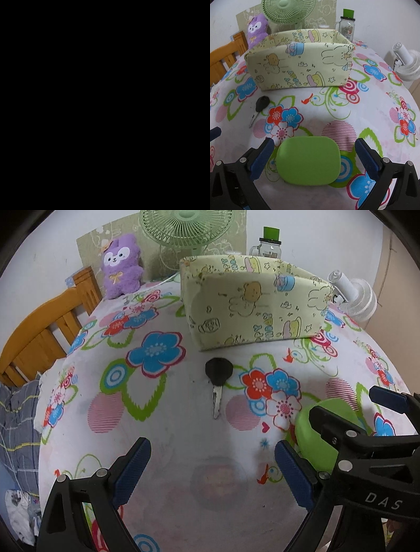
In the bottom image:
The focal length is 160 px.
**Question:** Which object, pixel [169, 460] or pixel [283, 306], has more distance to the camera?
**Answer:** The more distant is pixel [283, 306].

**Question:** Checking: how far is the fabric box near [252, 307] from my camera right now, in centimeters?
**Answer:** Roughly 16.0 cm.

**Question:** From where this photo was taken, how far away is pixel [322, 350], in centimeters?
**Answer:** 20.3 cm from the camera.

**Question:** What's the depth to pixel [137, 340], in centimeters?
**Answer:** I'd estimate 23.5 cm.

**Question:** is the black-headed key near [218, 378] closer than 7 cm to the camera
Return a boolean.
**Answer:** false

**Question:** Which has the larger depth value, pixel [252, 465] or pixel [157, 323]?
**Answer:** Pixel [157, 323] is more distant.

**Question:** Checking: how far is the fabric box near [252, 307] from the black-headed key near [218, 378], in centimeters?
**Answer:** Around 8.7 cm, point to point.

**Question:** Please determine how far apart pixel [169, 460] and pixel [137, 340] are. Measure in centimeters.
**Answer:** About 19.1 cm apart.

